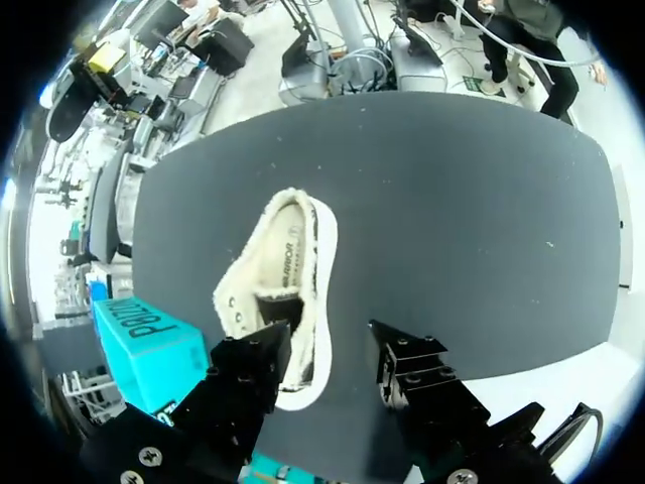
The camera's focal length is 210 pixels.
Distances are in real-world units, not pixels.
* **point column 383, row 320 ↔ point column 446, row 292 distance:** 7.7 centimeters
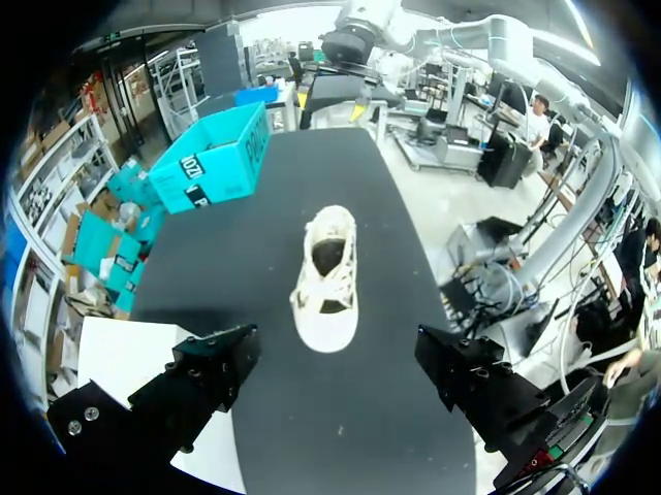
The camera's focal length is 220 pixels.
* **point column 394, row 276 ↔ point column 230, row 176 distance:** 43.3 centimeters
